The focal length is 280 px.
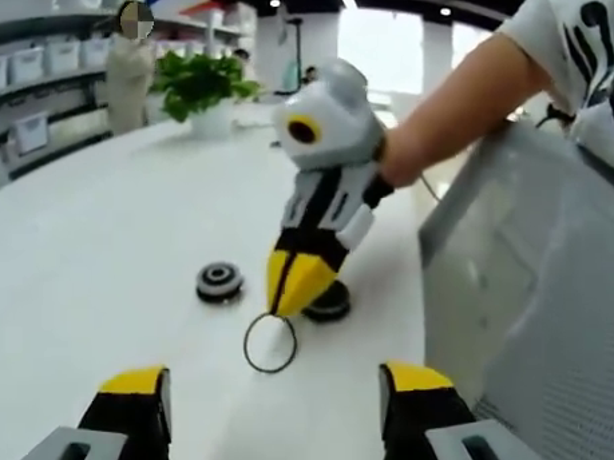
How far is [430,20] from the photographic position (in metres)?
3.565

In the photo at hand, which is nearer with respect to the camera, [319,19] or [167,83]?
[167,83]

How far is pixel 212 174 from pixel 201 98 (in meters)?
0.382

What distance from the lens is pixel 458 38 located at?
11.554ft

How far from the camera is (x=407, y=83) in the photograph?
415.9cm

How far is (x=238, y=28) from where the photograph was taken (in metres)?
3.301

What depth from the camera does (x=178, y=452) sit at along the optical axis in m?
0.119

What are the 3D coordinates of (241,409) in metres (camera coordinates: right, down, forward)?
(-0.039, 0.116, 0.153)

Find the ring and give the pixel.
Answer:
(272,344)

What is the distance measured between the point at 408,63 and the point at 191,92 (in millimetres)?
4577

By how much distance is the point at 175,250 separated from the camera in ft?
0.990

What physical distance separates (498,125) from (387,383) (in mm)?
317

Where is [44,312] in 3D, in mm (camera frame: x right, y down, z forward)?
(-262, 84, 188)

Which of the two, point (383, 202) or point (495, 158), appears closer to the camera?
point (495, 158)

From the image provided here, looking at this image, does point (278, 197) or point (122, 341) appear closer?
point (122, 341)

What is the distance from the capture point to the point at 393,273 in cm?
28.9

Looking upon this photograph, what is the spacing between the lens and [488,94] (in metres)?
0.235

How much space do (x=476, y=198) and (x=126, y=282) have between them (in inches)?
15.99
